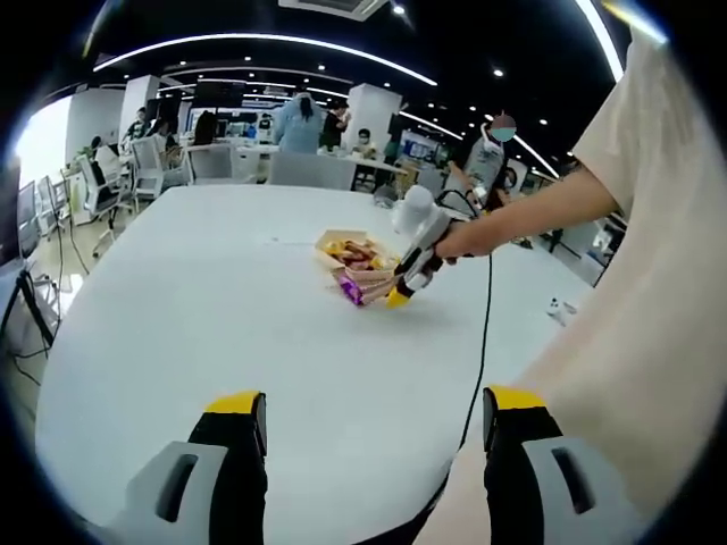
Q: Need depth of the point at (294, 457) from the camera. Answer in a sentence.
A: From where the picture was taken, the point at (294, 457) is about 0.188 m away.
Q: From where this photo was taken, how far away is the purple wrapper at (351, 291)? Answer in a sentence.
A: The purple wrapper at (351, 291) lies at roughly 0.431 m from the camera.
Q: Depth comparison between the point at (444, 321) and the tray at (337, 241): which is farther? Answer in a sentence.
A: Measured from the camera, the farther of the point at (444, 321) and the tray at (337, 241) is the tray at (337, 241).
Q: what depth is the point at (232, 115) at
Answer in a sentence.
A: Relative to the camera, the point at (232, 115) sits at a depth of 4.436 m.
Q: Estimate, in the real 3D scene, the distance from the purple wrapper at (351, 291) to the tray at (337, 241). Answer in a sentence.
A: Measured point to point, the purple wrapper at (351, 291) and the tray at (337, 241) are 0.194 m apart.
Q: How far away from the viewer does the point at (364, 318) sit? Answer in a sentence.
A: The point at (364, 318) lies at roughly 0.400 m from the camera.
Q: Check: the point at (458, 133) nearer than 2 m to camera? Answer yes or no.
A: No
